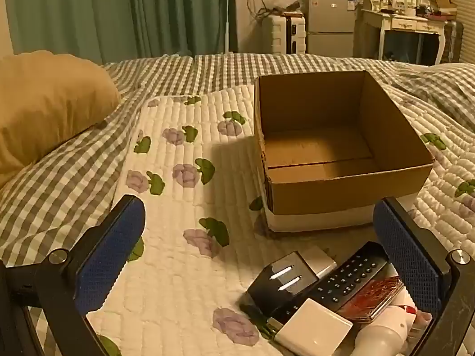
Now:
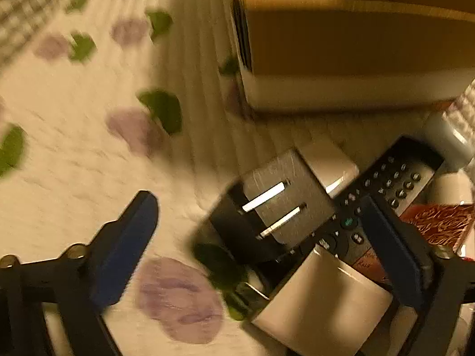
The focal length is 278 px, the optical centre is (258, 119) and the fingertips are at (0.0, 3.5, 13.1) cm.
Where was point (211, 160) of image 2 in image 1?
[247, 261]
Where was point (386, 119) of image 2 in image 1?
[357, 232]
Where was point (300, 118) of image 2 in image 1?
[301, 236]
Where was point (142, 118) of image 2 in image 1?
[204, 236]
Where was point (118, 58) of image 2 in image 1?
[181, 194]
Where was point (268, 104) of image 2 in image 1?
[281, 229]
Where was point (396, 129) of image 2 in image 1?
[364, 238]
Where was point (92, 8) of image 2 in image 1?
[154, 151]
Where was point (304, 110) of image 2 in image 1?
[303, 231]
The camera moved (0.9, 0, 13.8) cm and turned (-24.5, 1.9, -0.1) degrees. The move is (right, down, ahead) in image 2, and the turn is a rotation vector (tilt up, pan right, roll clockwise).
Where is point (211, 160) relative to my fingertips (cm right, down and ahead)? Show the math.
Same point in image 1: (247, 261)
Lens distortion: large, but it mostly cancels out here
With the camera's turn undone = (247, 261) rotated by (24.5, -1.9, 0.1) degrees = (239, 132)
Disparity in x = 239 - 211 = 28 px
Pixels from centre = 239 - 258 = -19 px
Depth = (focal length · move right - pixels from centre · move ahead) / disparity = (278 · 0.9 - (-19) · 13.8) / 28 = (250.2 - (-262.2)) / 28 = 512.4 / 28 = 18.3 cm
Right of the camera = (x - centre x) · depth / focal length = (211 - 258) · 18.3 / 278 = -3.1 cm
Down from the camera = (y - centre y) · depth / focal length = (160 - 119) · 18.3 / 278 = 2.7 cm
Offset = (right, down, depth) - fingertips = (-3.1, 2.7, 18.3) - (0.0, 3.5, 13.1) = (-3.1, -0.8, 5.2) cm
Between the fingers? no
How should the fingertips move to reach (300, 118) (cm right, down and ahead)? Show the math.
Same point in image 1: (301, 236)
Lens distortion: too large to triangulate
Depth by eye ≈ 20.9 cm
Right of the camera = (x - centre x) · depth / focal length = (300 - 258) · 20.9 / 278 = 3.2 cm
Down from the camera = (y - centre y) · depth / focal length = (118 - 119) · 20.9 / 278 = -0.1 cm
Offset = (right, down, depth) - fingertips = (3.2, -0.1, 20.9) - (0.0, 3.5, 13.1) = (3.2, -3.6, 7.8) cm
Between the fingers? no
